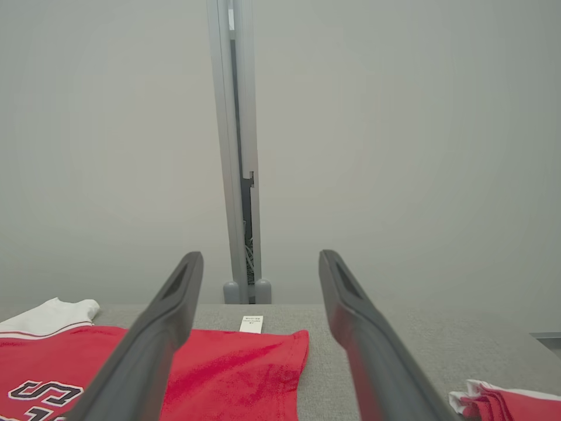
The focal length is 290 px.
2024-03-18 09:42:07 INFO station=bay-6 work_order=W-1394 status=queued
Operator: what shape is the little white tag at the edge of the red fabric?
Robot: roughly rectangular
Operator: Depth of the spot at (56, 314) from the viewer, in centimeters?
Robot: It's roughly 35 centimeters from the lens.
Operator: How far back from the garment seen at (233, 362) is the spot at (81, 321) along the optical axis, in centimeters?
Robot: About 7 centimeters further away.
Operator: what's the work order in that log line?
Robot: W-1394
Operator: Are the camera and the spot at (267, 23) more than 120 centimeters apart? (Y/N)
Robot: N
Operator: I'd like the distance from the camera to the spot at (371, 137). (Unit: centimeters)
Robot: The depth is 58 centimeters.
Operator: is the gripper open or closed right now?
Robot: it's open, with a wide gap between the two fingers.
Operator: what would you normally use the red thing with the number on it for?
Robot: it looks like a sports jersey, so it's for wearing.
